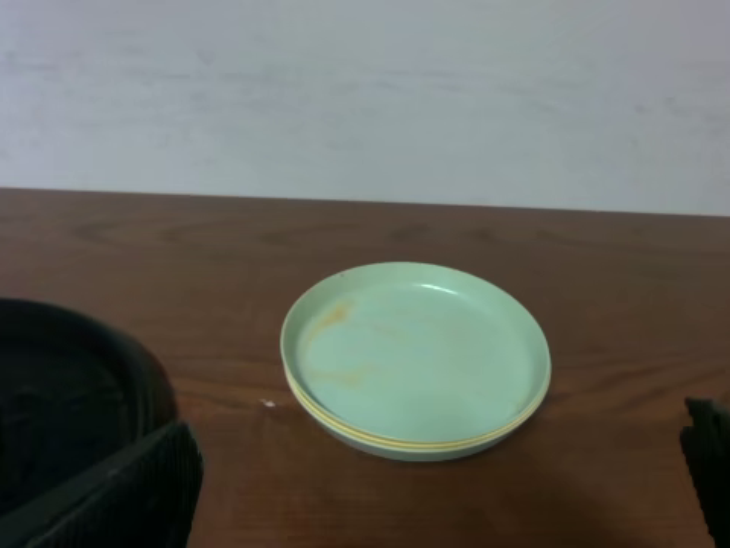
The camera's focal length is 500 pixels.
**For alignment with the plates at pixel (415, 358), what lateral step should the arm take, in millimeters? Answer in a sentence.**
The lateral move that lines the hand up with the plates at pixel (415, 358) is 11 millimeters to the left.

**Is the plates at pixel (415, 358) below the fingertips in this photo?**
No.

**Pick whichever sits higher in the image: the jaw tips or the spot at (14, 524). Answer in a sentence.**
The jaw tips are higher in the image.

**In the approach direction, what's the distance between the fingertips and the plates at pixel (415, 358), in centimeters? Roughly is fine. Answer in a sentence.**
Along where the gripper points, the separation between its tips and the plates at pixel (415, 358) is 22 centimeters.

